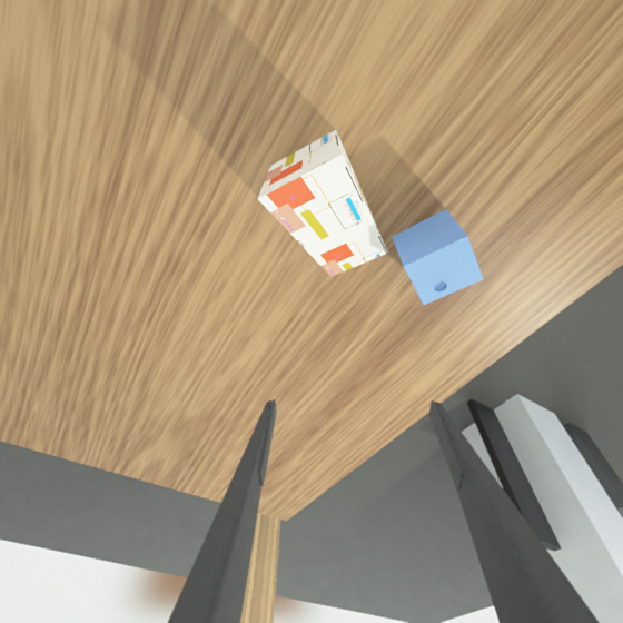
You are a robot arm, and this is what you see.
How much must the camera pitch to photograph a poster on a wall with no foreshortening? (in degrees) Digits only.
53
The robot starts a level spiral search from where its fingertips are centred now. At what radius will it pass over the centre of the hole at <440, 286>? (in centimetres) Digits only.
14
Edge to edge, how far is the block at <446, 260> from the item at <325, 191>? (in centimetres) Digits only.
1
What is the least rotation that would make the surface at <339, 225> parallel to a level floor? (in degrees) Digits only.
34
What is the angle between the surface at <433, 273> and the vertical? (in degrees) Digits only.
90
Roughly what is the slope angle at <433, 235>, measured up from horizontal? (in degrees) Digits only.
90
